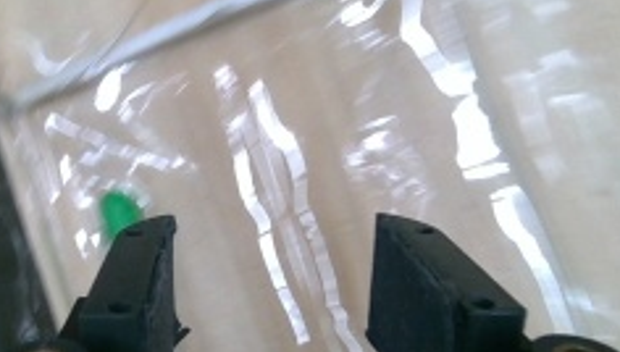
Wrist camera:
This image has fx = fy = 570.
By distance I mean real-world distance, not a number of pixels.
Query: What distance is there between point (77,116) and point (553,258)?
Result: 8.4 inches
Query: What's the distance from my viewpoint to point (1,300)?
Result: Depth: 10.3 inches.
Query: Does the gap between the lens and point (153,114) exceed 5 inches? (Y/N)
Result: Y.
Query: I'd like the distance from the camera to point (405,64).
Result: Its depth is about 10.3 inches.
